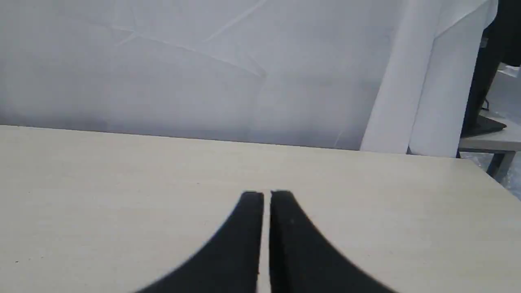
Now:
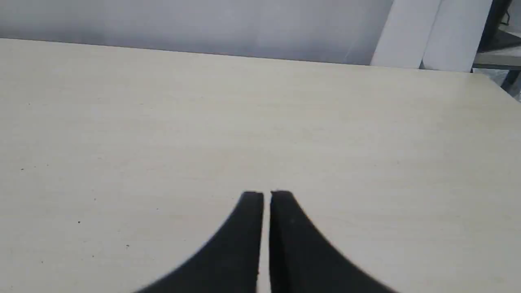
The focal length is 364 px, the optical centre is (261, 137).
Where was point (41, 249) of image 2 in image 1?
out of view
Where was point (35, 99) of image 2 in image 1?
[36, 186]
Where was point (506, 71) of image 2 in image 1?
[491, 154]
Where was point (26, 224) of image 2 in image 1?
out of view
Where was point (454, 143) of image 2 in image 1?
[445, 230]
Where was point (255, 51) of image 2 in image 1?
[250, 136]
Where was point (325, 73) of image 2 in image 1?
[317, 158]
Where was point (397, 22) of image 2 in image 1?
[383, 112]
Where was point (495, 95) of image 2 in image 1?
[482, 180]
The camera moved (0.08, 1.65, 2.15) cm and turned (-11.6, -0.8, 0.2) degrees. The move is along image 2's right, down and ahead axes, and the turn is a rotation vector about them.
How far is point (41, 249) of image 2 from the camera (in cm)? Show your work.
Same point in image 1: out of view, so can't triangulate
Depth ≈ 29.9 cm
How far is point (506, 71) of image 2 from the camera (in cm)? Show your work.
Same point in image 1: (491, 154)
Lens distortion: small
Corrected for the turn = (491, 154) rotated by (11.6, 0.8, -0.2) degrees = (501, 79)
Parallax in y = 79 - 71 = 8 px, too small to triangulate
Depth ≈ 88.8 cm
